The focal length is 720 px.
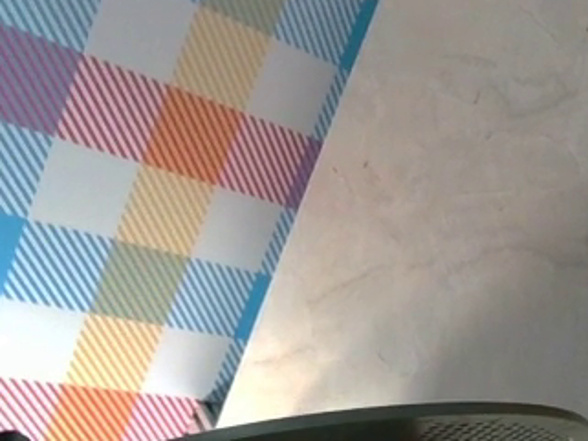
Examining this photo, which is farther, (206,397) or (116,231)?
(206,397)

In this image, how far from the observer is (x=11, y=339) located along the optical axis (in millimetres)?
790

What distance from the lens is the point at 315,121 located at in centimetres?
84.8

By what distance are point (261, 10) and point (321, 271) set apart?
0.951 ft

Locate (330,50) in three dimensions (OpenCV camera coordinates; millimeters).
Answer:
(44, -195, 829)

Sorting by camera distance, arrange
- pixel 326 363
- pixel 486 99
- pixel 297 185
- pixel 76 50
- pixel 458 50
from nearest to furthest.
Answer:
1. pixel 486 99
2. pixel 458 50
3. pixel 326 363
4. pixel 76 50
5. pixel 297 185

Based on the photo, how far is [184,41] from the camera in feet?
2.504

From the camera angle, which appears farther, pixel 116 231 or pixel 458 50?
pixel 116 231

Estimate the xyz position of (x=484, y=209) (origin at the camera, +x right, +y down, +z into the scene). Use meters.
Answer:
(0.147, -0.009, 0.541)

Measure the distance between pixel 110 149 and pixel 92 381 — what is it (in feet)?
0.876

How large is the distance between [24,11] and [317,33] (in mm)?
298

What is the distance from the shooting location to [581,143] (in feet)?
1.552

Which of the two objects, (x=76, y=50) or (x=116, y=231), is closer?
(x=76, y=50)

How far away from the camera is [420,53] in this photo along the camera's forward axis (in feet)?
2.202

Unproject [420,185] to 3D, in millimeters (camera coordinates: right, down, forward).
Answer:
(111, -30, 620)

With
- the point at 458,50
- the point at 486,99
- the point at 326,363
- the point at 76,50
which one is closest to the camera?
the point at 486,99

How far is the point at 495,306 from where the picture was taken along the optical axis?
0.506 metres

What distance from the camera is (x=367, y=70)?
2.462 ft

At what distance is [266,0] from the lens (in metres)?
0.784

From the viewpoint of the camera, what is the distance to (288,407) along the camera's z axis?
718 mm

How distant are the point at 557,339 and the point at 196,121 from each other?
477 millimetres

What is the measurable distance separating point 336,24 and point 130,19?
226 millimetres

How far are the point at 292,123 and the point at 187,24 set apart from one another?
6.27 inches
